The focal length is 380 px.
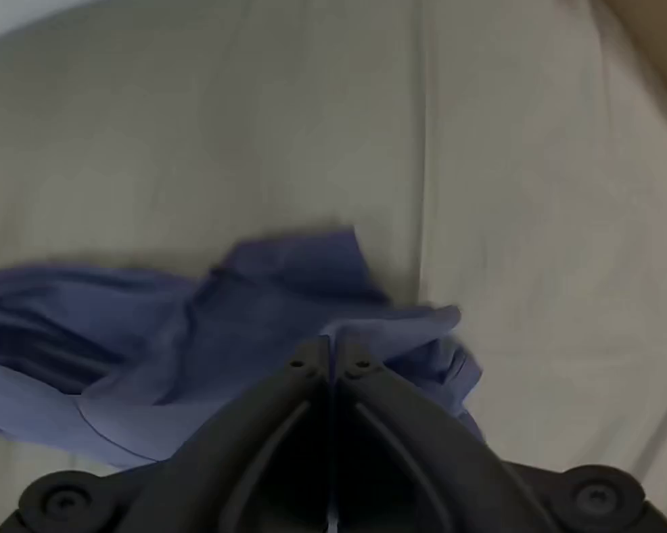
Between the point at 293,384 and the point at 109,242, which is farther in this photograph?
the point at 109,242

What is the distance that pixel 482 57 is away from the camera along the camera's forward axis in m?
0.327

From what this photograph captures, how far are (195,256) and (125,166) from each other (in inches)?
4.75

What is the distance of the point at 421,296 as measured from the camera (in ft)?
0.845

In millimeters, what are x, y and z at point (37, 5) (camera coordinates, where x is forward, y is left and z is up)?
(418, 518, 414)

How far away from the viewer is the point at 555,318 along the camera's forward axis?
24.5 centimetres

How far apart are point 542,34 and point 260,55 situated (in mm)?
320

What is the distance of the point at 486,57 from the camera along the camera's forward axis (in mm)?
328

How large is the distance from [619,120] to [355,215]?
28.9 cm

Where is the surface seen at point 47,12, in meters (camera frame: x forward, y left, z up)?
(0.433, 0.501, 0.403)

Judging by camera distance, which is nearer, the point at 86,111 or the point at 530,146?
the point at 530,146

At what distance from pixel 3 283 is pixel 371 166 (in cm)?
34.7

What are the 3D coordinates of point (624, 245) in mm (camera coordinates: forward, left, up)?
(257, -235, 4)

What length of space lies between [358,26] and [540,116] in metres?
0.211

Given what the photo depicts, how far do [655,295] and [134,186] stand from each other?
0.445m

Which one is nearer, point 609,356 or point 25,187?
point 609,356

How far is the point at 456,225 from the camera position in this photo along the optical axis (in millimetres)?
272

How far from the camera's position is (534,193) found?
0.277 m

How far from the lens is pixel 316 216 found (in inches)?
11.07

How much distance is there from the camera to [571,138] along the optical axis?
0.292 meters

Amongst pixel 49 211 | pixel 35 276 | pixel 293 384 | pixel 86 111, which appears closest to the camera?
pixel 293 384

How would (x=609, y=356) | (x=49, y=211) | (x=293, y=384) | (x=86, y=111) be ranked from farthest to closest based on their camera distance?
(x=86, y=111)
(x=49, y=211)
(x=609, y=356)
(x=293, y=384)

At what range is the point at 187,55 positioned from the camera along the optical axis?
1.153 feet
